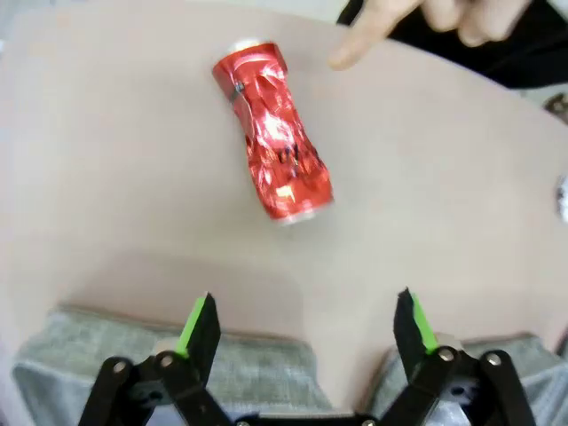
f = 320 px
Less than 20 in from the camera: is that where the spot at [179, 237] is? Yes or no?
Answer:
yes
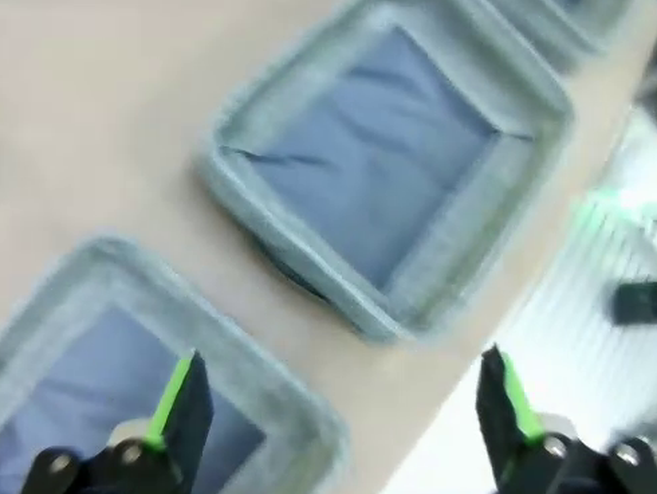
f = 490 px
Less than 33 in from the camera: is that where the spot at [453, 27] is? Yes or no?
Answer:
yes
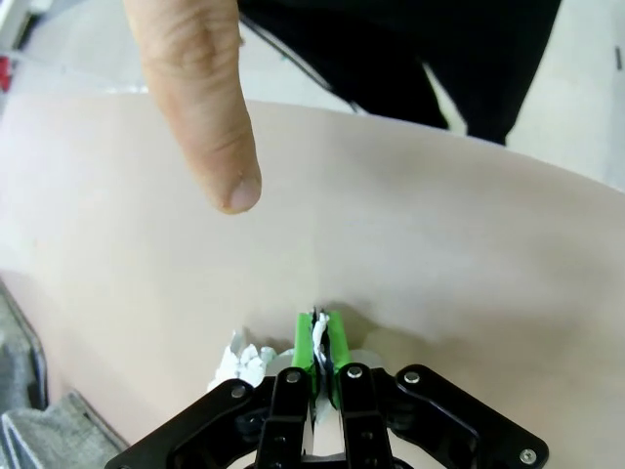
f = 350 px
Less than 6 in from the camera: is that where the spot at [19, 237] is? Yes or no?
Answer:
no
